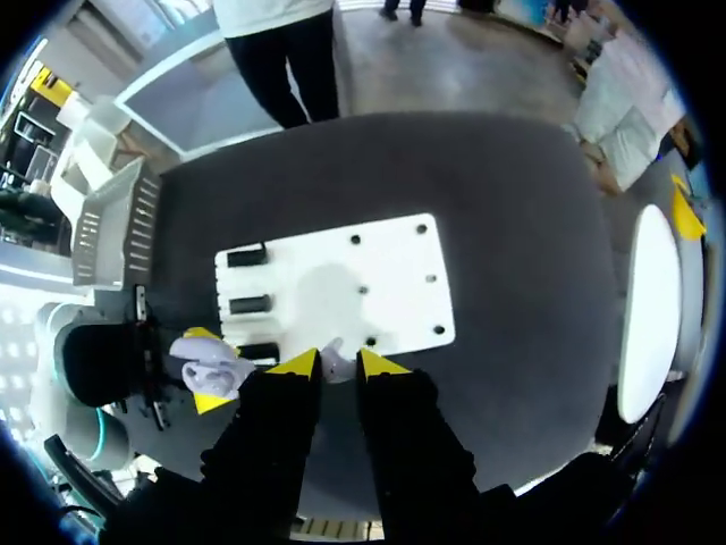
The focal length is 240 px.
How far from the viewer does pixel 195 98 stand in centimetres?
124.1

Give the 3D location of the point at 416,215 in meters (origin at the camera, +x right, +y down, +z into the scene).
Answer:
(0.082, -0.061, 0.280)

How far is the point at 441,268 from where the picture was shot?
0.876 feet

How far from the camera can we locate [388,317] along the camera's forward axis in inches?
10.54

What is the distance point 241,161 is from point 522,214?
42.5 cm

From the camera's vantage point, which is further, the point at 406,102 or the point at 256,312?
the point at 406,102

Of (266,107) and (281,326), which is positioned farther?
(266,107)

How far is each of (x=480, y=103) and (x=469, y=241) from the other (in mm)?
1369

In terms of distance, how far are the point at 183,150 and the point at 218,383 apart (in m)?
1.77

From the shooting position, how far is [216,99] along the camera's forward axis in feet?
4.17

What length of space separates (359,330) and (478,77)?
1.77 metres

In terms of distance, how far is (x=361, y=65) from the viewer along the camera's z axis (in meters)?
1.17

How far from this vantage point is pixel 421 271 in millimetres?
270

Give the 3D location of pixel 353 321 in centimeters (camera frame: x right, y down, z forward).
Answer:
(0.5, 6.5, 27.2)

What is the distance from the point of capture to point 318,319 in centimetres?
27.7

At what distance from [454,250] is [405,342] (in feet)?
0.41

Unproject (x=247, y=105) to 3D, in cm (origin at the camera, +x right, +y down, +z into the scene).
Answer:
(-66.0, -104.6, 121.4)

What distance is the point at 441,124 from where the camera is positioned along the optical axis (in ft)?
0.97

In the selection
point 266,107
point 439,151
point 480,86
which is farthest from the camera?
point 480,86

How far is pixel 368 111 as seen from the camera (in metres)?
1.11

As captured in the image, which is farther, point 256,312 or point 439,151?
point 439,151

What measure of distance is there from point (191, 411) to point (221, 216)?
0.33m

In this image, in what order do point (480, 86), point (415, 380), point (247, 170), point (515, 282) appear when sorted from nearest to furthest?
point (415, 380)
point (515, 282)
point (247, 170)
point (480, 86)
